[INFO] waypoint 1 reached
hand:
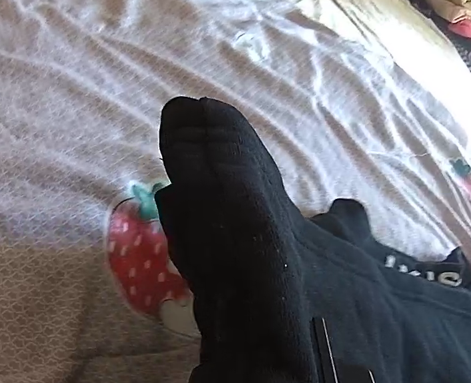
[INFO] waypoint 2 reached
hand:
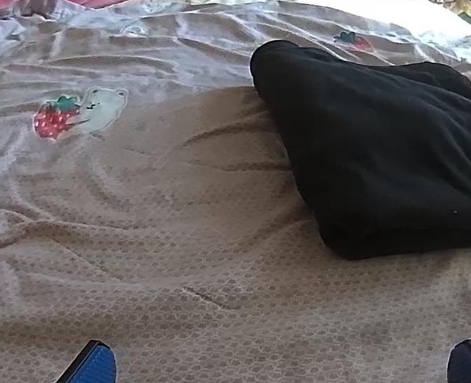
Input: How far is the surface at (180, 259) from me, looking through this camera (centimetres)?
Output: I'd estimate 21.9 cm.
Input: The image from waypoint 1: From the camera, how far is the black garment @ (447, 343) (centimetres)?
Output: The camera is 21.2 cm from the black garment @ (447, 343).
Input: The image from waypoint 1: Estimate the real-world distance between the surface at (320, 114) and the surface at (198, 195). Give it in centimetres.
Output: approx 23.9 cm
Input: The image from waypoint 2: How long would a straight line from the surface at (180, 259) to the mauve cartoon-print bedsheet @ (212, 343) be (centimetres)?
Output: ~5.4 cm
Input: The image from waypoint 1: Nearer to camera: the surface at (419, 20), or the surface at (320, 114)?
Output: The surface at (320, 114) is nearer the lens.
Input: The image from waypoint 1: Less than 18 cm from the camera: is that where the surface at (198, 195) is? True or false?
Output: True.
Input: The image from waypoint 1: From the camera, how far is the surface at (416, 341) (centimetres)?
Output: It's roughly 20.1 cm from the lens.
